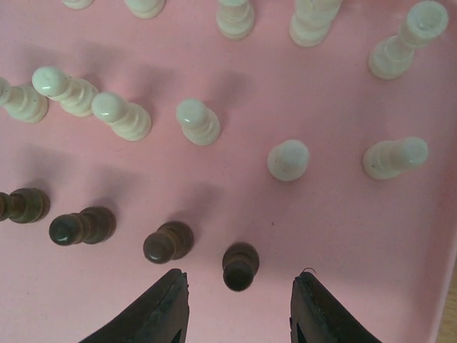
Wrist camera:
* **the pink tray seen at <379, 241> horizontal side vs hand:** right
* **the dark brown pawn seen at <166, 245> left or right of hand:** left
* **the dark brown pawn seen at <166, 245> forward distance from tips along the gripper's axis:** 1.1 centimeters
